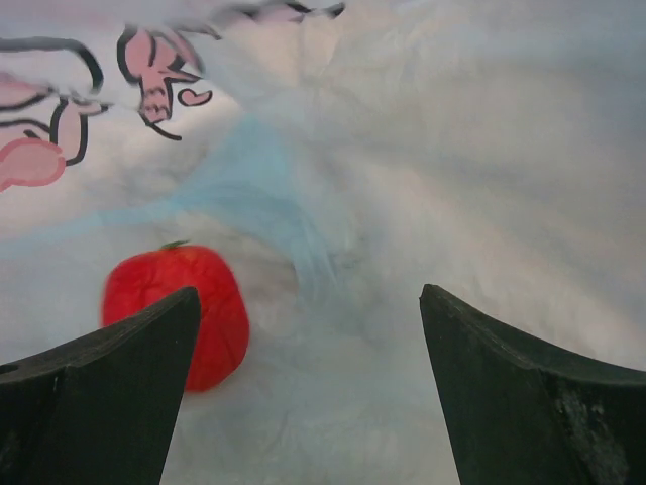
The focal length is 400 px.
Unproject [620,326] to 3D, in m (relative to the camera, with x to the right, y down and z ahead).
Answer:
(0.149, 0.041, 0.198)

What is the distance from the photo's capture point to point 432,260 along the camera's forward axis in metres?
0.223

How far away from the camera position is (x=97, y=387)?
0.271 ft

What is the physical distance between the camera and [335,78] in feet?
0.884

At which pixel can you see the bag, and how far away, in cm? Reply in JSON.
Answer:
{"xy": [404, 202], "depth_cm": 23.5}

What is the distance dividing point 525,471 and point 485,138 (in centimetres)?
20.5

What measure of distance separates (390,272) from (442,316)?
4.04 inches

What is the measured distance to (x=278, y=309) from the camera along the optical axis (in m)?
0.228

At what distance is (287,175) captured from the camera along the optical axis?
0.253 m

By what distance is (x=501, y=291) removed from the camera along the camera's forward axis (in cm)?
21.2

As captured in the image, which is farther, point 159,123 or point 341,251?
point 159,123

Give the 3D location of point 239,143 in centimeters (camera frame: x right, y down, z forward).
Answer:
(-5.8, -6.8, 26.6)

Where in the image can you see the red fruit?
[218,313]

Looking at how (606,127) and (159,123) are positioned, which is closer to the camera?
(606,127)

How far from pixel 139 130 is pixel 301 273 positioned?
16.3 cm

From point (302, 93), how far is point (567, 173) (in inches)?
6.80

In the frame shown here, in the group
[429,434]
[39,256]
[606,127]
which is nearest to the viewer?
[429,434]

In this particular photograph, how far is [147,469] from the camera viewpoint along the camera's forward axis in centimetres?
10.5

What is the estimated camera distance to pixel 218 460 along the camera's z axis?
0.209m
